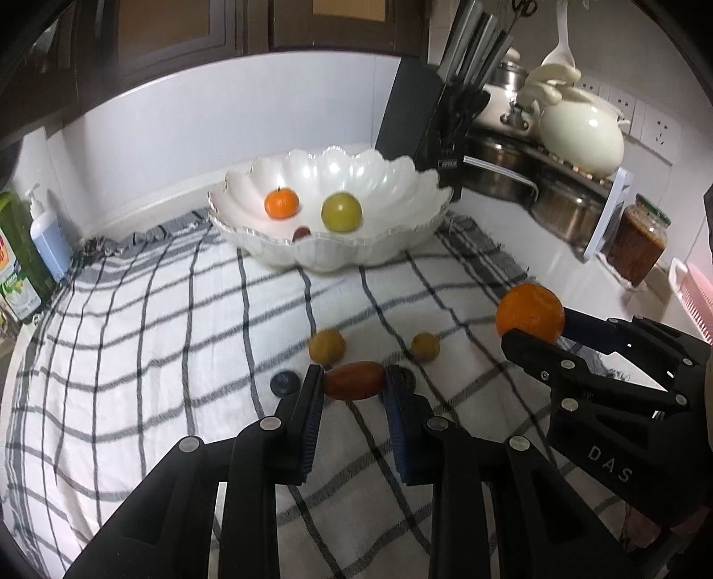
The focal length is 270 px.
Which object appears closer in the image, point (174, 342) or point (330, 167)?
point (174, 342)

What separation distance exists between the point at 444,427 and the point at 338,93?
1.647 feet

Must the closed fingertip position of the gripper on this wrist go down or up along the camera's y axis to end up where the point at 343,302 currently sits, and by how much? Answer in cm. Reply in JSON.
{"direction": "up", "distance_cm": 3.5}

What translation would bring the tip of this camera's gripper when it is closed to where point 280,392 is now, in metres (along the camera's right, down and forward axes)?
(-0.050, 0.026, 0.044)

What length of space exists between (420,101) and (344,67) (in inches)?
6.78

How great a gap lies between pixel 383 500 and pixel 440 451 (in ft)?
0.34

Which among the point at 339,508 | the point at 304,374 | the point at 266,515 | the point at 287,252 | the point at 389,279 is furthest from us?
the point at 389,279

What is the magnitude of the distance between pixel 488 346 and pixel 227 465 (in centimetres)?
21.3

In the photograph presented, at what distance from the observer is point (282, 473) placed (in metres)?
0.06

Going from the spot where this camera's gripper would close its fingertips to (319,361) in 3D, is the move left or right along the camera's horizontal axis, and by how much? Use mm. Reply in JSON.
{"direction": "left", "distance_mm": 24}

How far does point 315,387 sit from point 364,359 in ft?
0.35

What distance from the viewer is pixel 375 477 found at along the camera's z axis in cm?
14.2

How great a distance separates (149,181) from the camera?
1.040ft

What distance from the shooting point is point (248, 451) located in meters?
0.06

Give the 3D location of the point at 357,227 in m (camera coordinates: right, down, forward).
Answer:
(0.004, -0.088, 0.311)

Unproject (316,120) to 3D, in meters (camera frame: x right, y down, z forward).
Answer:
(-0.063, -0.314, 0.394)

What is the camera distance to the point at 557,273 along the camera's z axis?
0.29 m

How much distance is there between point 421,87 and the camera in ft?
0.91

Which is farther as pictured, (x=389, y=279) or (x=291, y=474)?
(x=389, y=279)

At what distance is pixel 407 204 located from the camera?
33.5cm

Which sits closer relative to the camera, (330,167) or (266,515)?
(266,515)

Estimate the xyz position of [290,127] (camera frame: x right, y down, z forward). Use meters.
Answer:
(-0.105, -0.293, 0.383)

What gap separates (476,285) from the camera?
0.27 metres

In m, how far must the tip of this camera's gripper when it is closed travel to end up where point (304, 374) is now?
0.07

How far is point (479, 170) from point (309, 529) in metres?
0.55

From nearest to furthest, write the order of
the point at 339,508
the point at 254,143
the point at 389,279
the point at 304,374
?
the point at 339,508 → the point at 304,374 → the point at 389,279 → the point at 254,143

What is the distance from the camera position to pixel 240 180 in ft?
1.06
